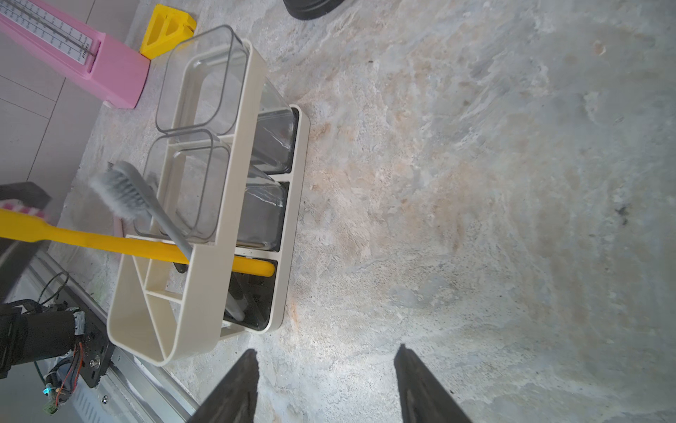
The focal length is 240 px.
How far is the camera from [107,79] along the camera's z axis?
40.8 cm

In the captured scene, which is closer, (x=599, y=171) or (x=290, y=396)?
(x=599, y=171)

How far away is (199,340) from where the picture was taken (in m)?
0.155

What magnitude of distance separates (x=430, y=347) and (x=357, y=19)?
32.6 cm

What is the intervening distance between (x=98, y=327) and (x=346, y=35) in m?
0.513

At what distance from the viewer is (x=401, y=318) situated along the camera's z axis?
0.197 meters

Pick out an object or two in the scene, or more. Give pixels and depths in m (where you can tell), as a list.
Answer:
- yellow toothbrush (92, 239)
- cream toothbrush holder (205, 278): 0.155 m
- grey toothbrush (147, 197): 0.125 m

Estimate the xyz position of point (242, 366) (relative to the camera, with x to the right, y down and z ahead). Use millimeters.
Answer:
(-29, 46, 82)

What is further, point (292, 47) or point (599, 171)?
point (292, 47)

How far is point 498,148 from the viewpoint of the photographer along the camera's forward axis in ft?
0.626

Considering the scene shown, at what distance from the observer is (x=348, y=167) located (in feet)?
0.800

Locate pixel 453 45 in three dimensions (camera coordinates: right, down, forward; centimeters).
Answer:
(11.9, -15.6, 22.2)

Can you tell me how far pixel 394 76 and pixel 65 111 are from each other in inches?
27.87

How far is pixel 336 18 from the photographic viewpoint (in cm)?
28.9

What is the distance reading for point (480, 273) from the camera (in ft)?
0.592

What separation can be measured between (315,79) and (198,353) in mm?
282

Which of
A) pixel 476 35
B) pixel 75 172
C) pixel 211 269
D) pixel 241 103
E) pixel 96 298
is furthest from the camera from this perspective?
pixel 75 172

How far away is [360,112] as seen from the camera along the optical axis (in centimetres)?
25.0
